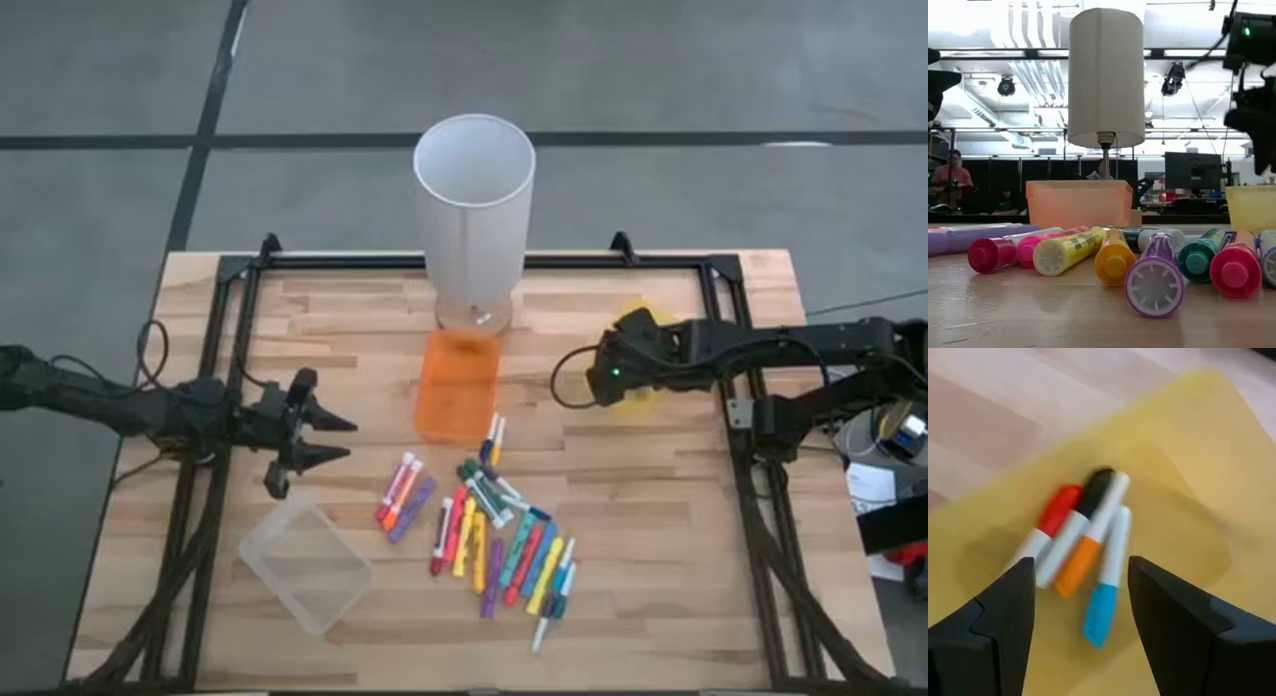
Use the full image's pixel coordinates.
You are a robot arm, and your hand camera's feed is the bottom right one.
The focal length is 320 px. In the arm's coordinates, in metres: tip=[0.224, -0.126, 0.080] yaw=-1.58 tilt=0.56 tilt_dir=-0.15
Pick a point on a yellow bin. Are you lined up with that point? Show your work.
Yellow bin: at (1205, 493)
Where the gripper would land: (1065, 579)
Error right in the image ≈ 0.101 m
Error up in the image ≈ 0.060 m
Image right, in the arm's axes = (cos(yaw), sin(yaw)) = (cos(-1.58), sin(-1.58)) = (-0.009, -1.000)
Image up, in the arm's axes = (-sin(yaw), cos(yaw)) = (1.000, -0.009)
Move = error right · image right + error up · image up = 0.101 · (-0.009, -1.000) + 0.060 · (1.000, -0.009) = (0.059, -0.102) m
Goal = tip + move = (0.224, -0.126) + (0.059, -0.102) = (0.283, -0.228) m
Distance to move = √(0.059² + (-0.102)²) = 0.118 m
Lined up (within 0.02 m)? 0.118 ≥ 0.02, so no
